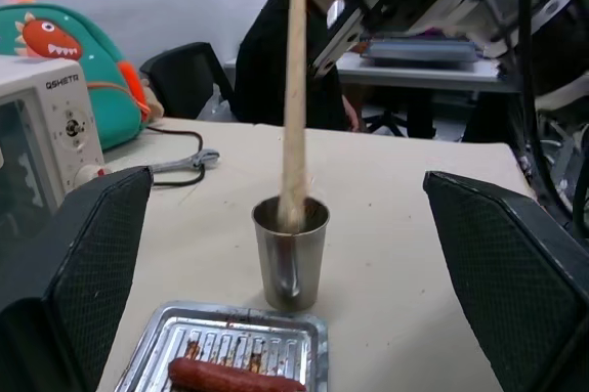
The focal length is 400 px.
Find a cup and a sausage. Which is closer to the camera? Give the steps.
Cup: at (290, 248), depth ≈ 30.3 cm
Sausage: at (236, 382), depth ≈ 25.5 cm
Compare the depths: 25.5 < 30.3
Answer: sausage
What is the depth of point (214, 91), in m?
1.041
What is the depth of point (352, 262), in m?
0.389
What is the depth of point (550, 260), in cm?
6.2
